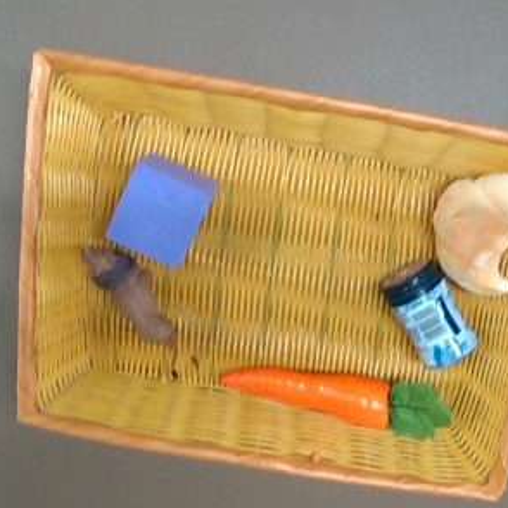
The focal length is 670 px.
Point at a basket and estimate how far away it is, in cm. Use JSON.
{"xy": [332, 185], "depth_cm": 54.0}
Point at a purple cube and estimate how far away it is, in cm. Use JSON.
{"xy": [166, 196], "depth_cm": 48.0}
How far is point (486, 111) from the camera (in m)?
0.53
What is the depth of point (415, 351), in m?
0.57
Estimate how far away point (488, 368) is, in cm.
54.5
